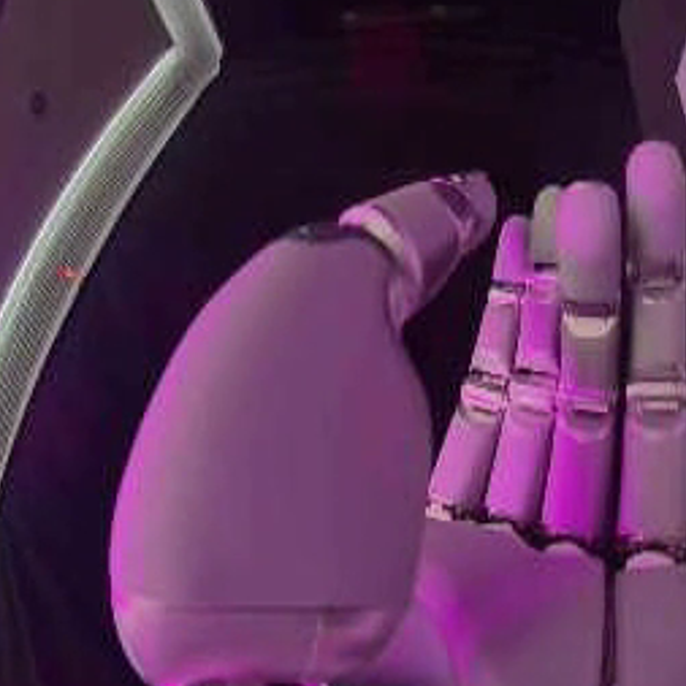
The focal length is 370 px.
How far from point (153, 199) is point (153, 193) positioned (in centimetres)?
2.5

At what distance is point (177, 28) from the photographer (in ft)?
4.398

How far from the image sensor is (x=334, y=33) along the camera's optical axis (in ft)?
4.177

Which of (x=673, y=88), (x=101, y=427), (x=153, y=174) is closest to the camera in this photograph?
(x=673, y=88)

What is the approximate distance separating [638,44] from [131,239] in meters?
1.446

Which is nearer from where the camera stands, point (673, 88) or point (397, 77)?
point (673, 88)

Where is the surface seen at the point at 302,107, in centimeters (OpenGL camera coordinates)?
(-15.4, 62.6, -112.9)

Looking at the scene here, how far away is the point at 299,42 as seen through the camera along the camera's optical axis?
1330mm

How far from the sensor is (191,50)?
1.388 meters

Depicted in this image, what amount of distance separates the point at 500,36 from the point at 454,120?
384 mm

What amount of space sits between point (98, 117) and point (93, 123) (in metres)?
0.029

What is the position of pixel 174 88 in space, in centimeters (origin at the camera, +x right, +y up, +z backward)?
(-75.1, 84.1, -134.6)

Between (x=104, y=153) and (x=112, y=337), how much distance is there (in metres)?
0.598

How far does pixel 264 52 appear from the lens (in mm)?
1391

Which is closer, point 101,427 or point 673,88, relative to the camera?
point 673,88

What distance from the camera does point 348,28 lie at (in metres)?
1.253

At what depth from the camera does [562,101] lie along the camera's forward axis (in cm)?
79.3

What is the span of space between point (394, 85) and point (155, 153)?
95.9 centimetres

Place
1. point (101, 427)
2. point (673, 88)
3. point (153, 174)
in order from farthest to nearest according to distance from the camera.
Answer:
1. point (153, 174)
2. point (101, 427)
3. point (673, 88)

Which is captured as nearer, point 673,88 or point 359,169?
point 673,88

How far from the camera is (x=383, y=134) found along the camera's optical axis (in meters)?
0.957

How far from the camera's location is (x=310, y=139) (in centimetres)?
104.7

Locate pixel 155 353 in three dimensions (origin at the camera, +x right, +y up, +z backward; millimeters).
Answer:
(-511, -30, -945)
